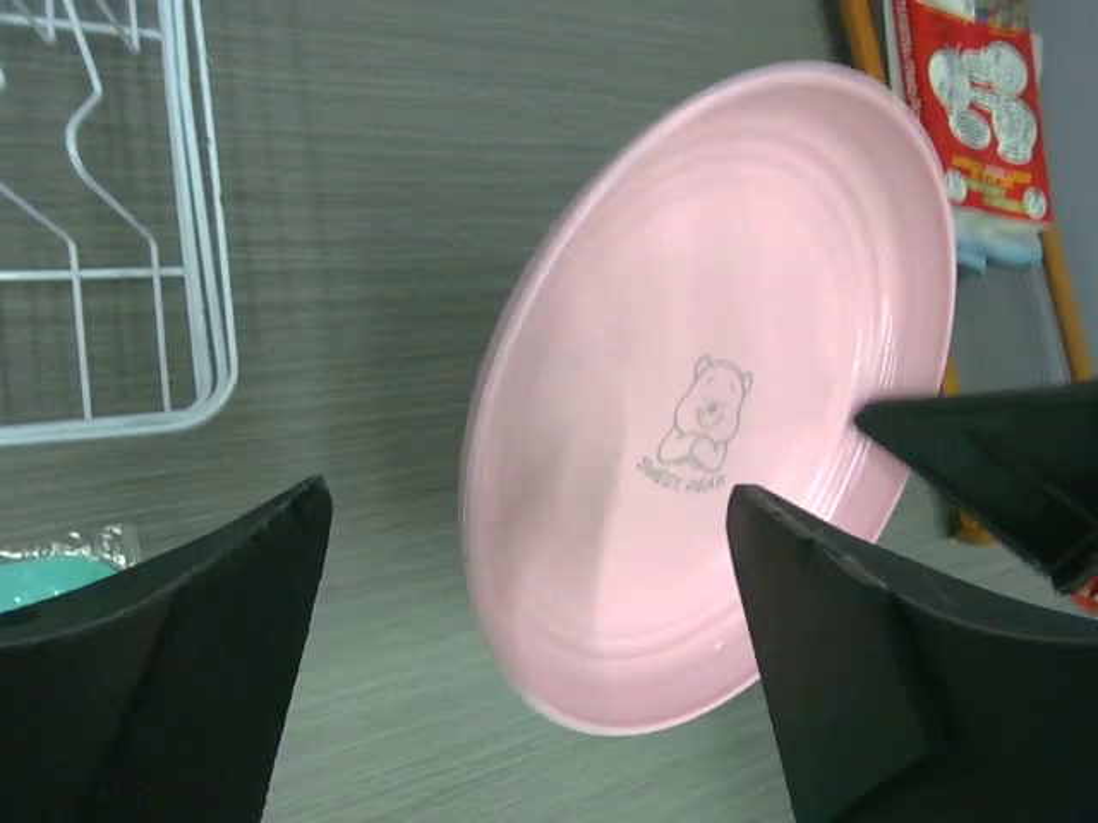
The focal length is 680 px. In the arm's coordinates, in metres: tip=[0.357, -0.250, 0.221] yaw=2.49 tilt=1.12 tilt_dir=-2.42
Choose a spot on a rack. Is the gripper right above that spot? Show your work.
Rack: pixel (168, 273)
Where the gripper would land: (511, 502)
Error right in the picture ≈ -0.103 m
Error up in the picture ≈ 0.112 m
Picture right, in the arm's axes = (cos(yaw), sin(yaw)) = (cos(2.49), sin(2.49)) = (-0.795, 0.606)
Picture up, in the arm's axes = (-sin(yaw), cos(yaw)) = (-0.606, -0.795)
Move = error right × picture right + error up × picture up = -0.103 × (-0.795, 0.606) + 0.112 × (-0.606, -0.795) = (0.014, -0.151) m
Goal = tip + move = (0.357, -0.250) + (0.014, -0.151) = (0.371, -0.401) m
Distance to move = √(0.014² + (-0.151)²) = 0.152 m
Lined up (within 0.02 m)? 0.152 ≥ 0.02, so no
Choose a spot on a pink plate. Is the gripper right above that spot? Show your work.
Pink plate: pixel (745, 282)
Where the gripper would land: (511, 502)
Error right in the picture ≈ 0.071 m
Error up in the picture ≈ 0.067 m
Picture right, in the arm's axes = (cos(yaw), sin(yaw)) = (cos(2.49), sin(2.49)) = (-0.795, 0.606)
Picture up, in the arm's axes = (-sin(yaw), cos(yaw)) = (-0.606, -0.795)
Move = error right × picture right + error up × picture up = 0.071 × (-0.795, 0.606) + 0.067 × (-0.606, -0.795) = (-0.097, -0.010) m
Goal = tip + move = (0.357, -0.250) + (-0.097, -0.010) = (0.260, -0.260) m
Distance to move = √((-0.097)² + (-0.010)²) = 0.098 m
Lined up (within 0.02 m)? 0.098 ≥ 0.02, so no
